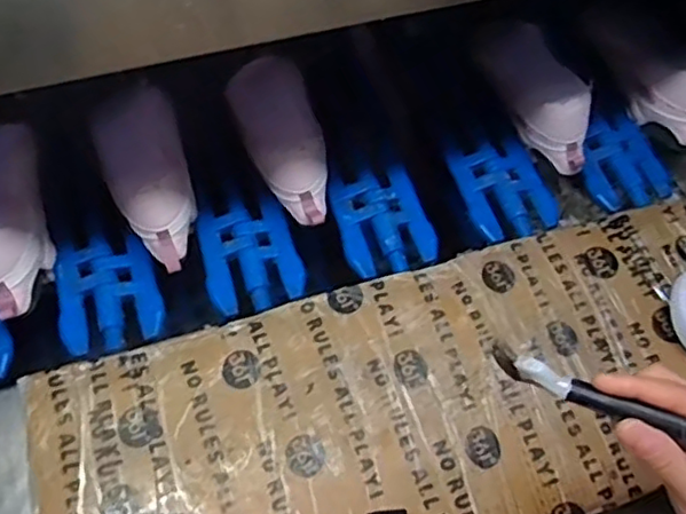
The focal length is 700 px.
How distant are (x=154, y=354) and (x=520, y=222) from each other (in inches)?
15.39

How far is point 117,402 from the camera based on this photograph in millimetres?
585

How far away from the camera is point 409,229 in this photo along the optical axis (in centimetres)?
71.0

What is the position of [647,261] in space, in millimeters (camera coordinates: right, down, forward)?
(298, 4, 679)

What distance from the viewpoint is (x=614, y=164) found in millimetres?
775

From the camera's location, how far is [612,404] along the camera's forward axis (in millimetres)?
422

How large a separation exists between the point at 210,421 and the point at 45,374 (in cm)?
14.4

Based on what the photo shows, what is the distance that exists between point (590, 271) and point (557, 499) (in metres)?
0.215

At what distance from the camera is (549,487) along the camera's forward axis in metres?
0.585

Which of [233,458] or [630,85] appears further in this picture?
[630,85]

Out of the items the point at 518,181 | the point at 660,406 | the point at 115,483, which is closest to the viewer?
the point at 660,406

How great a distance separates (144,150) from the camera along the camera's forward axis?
0.672 m

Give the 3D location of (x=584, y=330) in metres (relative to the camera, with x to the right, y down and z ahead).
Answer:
(0.223, 0.067, 0.644)

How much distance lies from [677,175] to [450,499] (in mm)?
529

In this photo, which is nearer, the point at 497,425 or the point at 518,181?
the point at 497,425

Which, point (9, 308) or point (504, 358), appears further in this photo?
point (9, 308)

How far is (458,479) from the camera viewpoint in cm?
58.2

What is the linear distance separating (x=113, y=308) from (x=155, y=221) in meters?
0.097

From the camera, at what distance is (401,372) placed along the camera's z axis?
2.015 ft

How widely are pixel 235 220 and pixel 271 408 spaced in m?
0.197

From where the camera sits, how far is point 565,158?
721 millimetres

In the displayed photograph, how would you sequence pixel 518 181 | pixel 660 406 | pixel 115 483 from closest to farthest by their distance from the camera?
pixel 660 406 → pixel 115 483 → pixel 518 181

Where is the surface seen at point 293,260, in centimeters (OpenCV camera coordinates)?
(-4.9, 0.3, 69.5)
